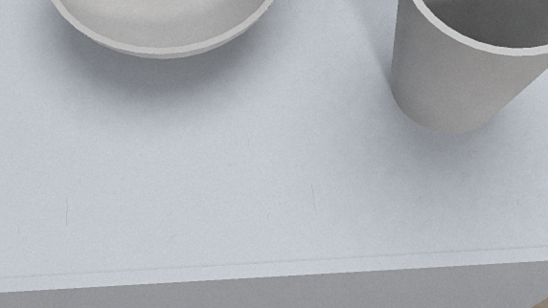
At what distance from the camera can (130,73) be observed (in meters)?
0.32

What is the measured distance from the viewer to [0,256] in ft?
0.90

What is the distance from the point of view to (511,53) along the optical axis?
0.24 metres

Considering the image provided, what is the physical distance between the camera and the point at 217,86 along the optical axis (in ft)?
1.03

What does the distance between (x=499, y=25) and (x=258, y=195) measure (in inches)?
4.94

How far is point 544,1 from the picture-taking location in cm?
28.3

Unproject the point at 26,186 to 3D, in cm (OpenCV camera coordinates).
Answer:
(-10.4, 1.4, 29.0)

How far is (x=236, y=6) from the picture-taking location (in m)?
0.33

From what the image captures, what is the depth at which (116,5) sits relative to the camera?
32.7cm

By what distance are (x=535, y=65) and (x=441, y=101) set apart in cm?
4.3

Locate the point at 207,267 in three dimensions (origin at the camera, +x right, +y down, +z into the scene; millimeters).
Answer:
(-26, 45, 278)

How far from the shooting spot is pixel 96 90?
1.022 feet
